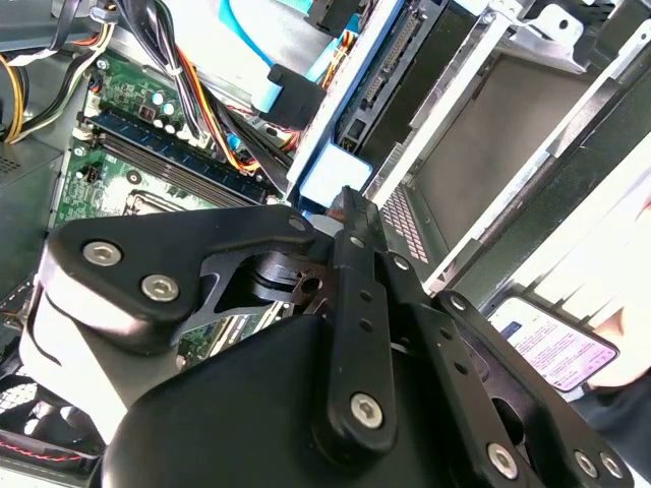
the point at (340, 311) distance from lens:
3.3 inches
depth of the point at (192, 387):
2.4 inches
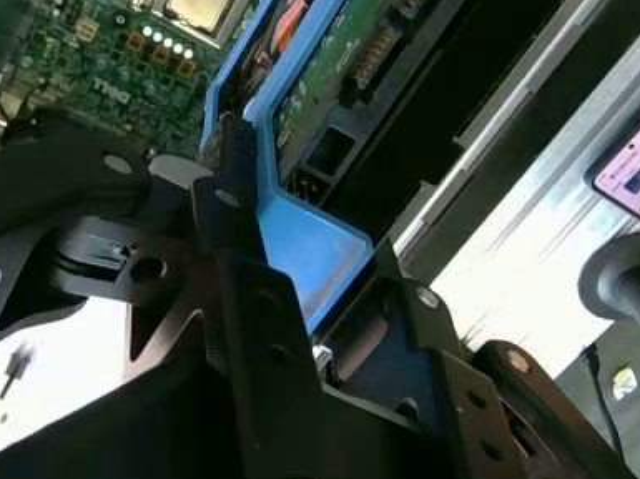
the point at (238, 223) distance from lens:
4.3 inches
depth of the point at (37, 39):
16.1 inches
